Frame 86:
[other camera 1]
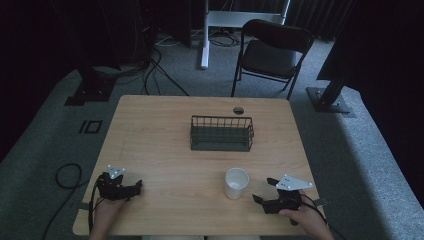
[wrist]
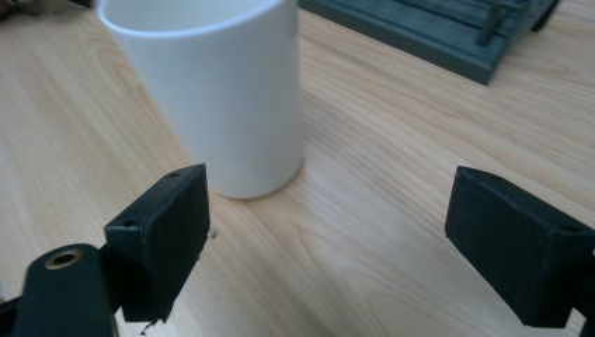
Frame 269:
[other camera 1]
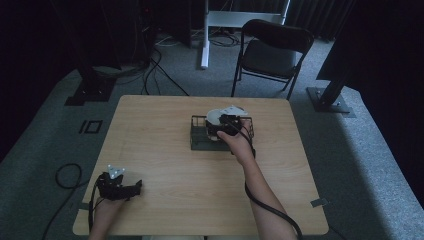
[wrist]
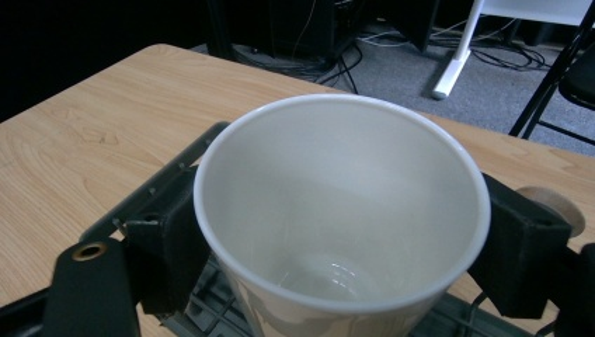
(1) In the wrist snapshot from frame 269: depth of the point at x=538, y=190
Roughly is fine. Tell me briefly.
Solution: Estimated at 26 centimeters.
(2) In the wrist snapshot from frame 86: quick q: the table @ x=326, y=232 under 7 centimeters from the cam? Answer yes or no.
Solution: no
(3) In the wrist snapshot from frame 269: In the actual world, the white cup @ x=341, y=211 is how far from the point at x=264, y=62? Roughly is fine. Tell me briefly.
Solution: Estimated: 160 centimeters.
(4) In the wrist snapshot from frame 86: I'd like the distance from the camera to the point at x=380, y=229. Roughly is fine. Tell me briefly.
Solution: I'd estimate 16 centimeters.
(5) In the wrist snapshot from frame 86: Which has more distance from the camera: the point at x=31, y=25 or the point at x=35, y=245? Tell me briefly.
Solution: The point at x=31, y=25 lies farther out.
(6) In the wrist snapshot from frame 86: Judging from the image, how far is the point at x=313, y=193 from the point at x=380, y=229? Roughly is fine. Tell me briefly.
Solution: Best guess: 4 centimeters.
